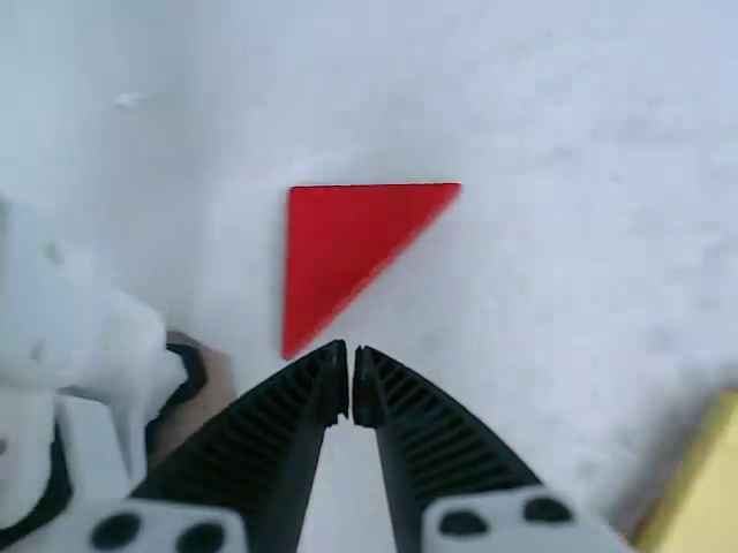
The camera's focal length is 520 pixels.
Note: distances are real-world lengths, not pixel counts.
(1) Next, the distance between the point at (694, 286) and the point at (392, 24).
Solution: It comes to 18.6 cm.
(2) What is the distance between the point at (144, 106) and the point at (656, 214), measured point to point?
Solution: approx 23.9 cm
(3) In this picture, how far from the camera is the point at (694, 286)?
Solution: Looks like 20.1 cm.
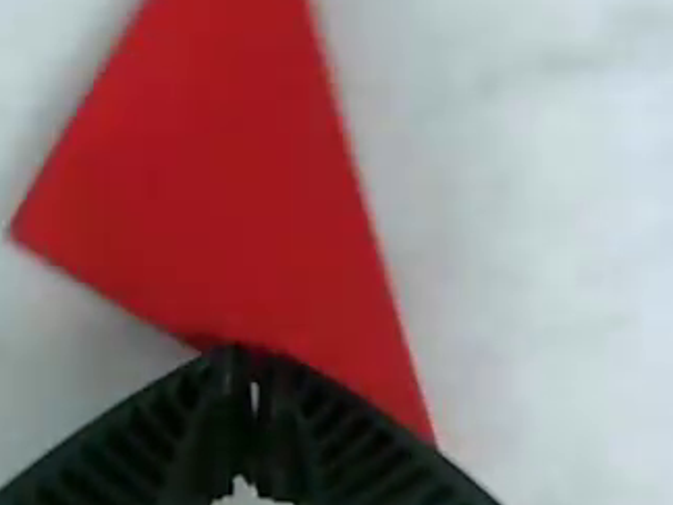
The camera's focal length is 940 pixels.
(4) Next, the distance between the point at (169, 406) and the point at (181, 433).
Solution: It comes to 0.4 cm.
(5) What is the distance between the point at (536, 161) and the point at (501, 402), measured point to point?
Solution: approx 3.9 cm
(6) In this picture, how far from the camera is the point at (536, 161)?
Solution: Looks like 15.5 cm.
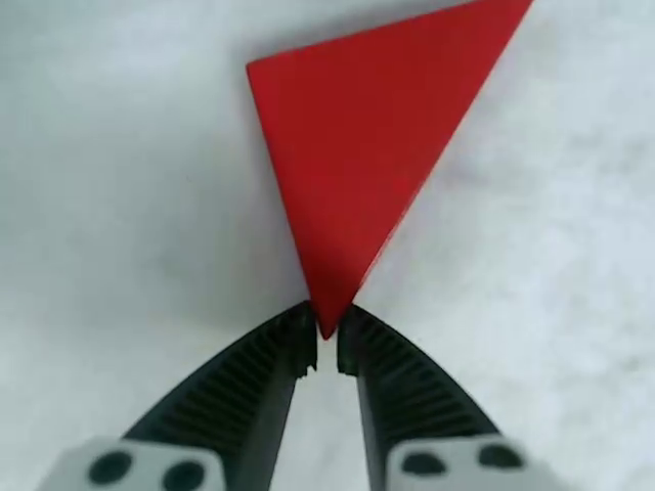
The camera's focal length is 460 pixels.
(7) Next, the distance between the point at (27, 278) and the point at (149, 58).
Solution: It comes to 6.8 cm.
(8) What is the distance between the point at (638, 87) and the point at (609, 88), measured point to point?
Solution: approx 1.0 cm
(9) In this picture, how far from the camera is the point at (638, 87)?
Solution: Looks like 14.0 cm.
